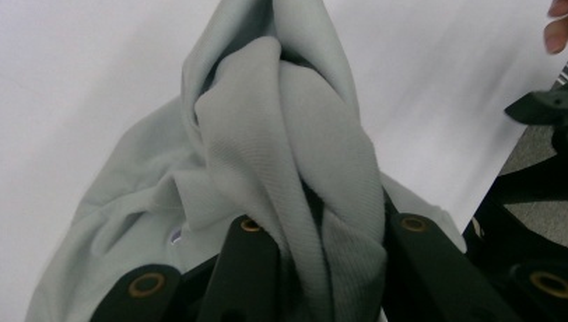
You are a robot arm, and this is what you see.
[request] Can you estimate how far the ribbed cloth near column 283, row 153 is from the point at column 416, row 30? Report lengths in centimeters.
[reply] ~28.4 centimeters.
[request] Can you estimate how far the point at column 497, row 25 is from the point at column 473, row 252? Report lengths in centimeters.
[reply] ~28.7 centimeters.
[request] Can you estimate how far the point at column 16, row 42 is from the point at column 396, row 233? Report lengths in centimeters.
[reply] ~31.8 centimeters.
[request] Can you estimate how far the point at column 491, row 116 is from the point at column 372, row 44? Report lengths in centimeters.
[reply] ~13.6 centimeters.
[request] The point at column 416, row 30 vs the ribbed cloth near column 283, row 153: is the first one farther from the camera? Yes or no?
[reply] Yes.
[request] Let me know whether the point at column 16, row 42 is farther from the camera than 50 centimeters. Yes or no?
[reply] No.
